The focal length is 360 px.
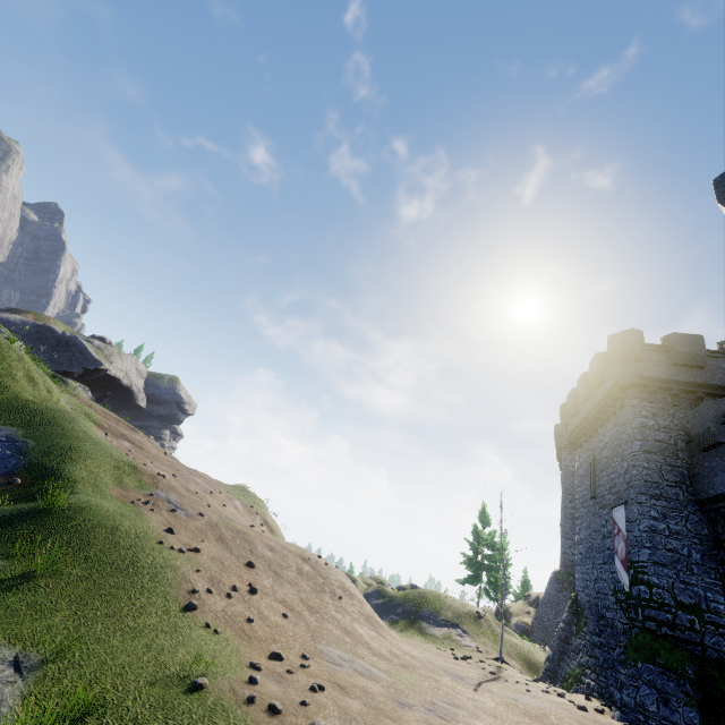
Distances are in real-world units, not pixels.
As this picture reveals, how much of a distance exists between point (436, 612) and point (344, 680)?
68.2 feet

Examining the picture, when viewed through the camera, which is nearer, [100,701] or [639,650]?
[100,701]

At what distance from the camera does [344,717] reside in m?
6.57

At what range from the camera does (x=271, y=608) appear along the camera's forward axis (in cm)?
1086

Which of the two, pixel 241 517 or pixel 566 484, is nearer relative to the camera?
pixel 241 517

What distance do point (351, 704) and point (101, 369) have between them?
215ft

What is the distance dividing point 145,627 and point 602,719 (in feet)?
47.0

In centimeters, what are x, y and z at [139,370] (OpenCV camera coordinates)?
(-4383, 167, 7138)

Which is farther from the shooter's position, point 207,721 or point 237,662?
point 237,662

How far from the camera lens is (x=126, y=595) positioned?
827cm

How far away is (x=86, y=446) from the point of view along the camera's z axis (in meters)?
15.7

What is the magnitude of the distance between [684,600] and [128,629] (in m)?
19.8

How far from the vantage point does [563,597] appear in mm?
37812

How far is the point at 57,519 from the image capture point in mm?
10000

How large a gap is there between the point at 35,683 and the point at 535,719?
11.8 metres

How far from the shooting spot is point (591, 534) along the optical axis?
21.8m

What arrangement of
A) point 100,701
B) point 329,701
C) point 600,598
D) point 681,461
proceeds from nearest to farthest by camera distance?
point 100,701 → point 329,701 → point 681,461 → point 600,598

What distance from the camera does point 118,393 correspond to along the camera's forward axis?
6669cm

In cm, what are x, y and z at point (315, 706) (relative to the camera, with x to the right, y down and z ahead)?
(-87, 634, 668)

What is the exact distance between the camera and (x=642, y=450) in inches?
701

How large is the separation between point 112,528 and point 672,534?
21.7 metres

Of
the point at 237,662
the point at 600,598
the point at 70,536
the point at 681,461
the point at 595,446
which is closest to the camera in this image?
the point at 237,662

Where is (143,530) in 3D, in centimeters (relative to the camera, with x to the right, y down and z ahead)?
(-673, 517, 1113)
